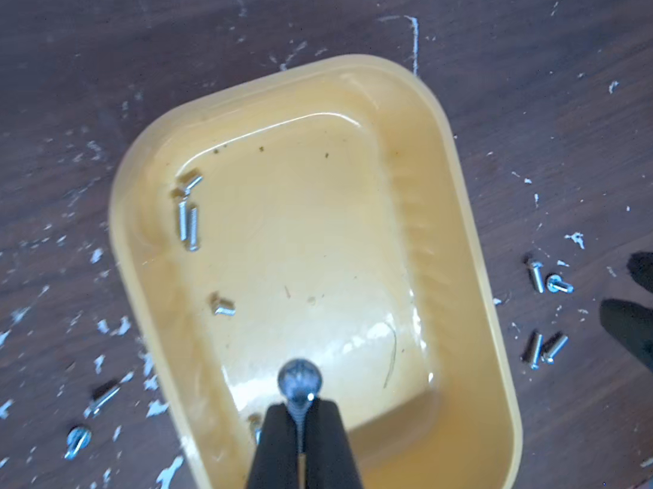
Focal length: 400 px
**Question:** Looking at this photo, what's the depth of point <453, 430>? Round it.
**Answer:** 0.28 m

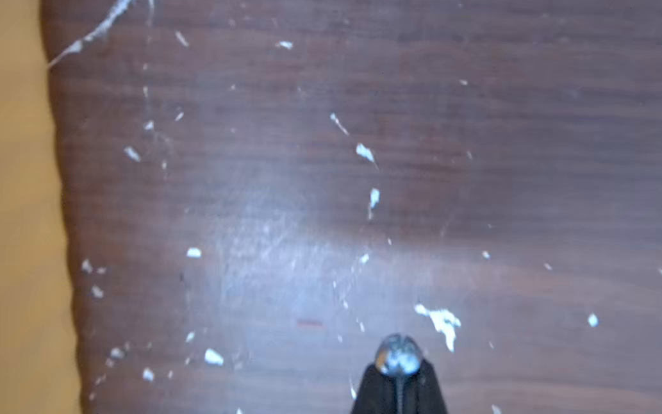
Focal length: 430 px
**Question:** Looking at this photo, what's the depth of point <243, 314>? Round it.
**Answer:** 0.15 m

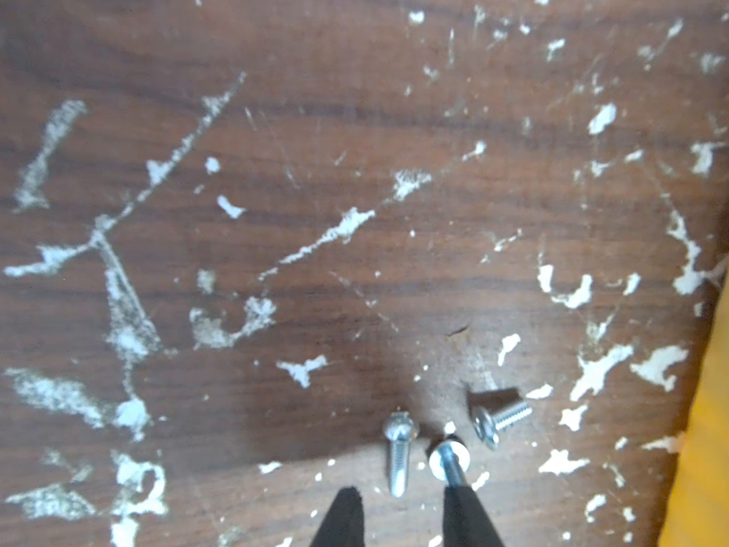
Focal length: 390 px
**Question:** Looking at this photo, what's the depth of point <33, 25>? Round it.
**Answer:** 0.08 m

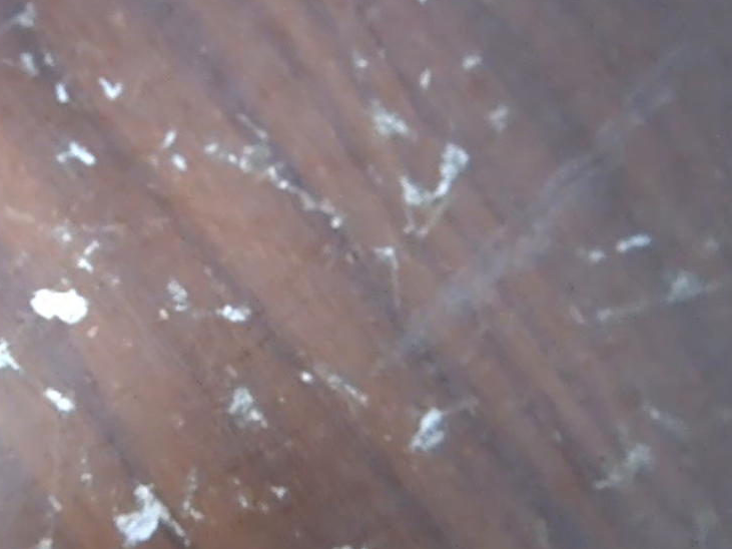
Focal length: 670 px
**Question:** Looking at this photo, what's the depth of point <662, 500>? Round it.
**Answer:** 0.11 m

